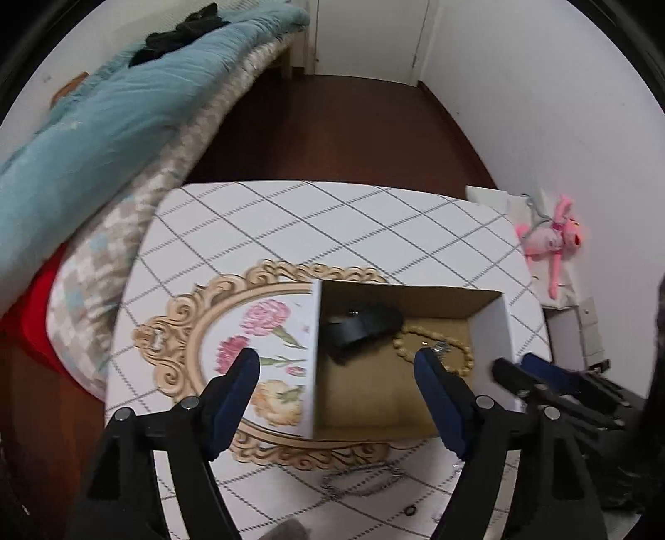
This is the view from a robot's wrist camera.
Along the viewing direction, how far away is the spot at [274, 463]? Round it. ~19 cm
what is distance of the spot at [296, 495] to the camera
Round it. ~17 cm
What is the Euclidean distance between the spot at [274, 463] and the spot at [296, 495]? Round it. ~4 cm
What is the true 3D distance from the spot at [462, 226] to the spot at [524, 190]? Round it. ~78 cm
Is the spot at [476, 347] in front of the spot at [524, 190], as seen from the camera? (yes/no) yes
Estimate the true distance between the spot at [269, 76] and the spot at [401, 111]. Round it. ~108 cm
